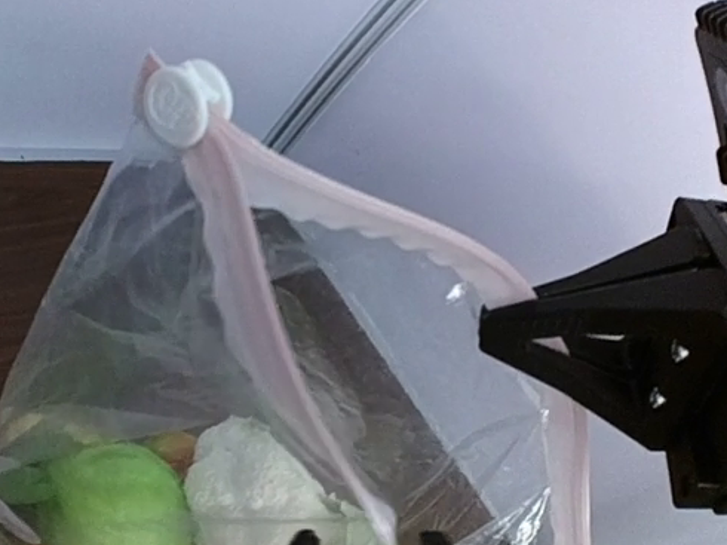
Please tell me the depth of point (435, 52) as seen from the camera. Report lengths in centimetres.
59.4 cm

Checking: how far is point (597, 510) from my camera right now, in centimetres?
54.6 cm

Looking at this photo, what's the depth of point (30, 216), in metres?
0.381 m

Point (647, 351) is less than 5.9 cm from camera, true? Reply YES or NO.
NO

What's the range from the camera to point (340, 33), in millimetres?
611 mm

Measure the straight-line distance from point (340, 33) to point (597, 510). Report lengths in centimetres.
70.7 cm

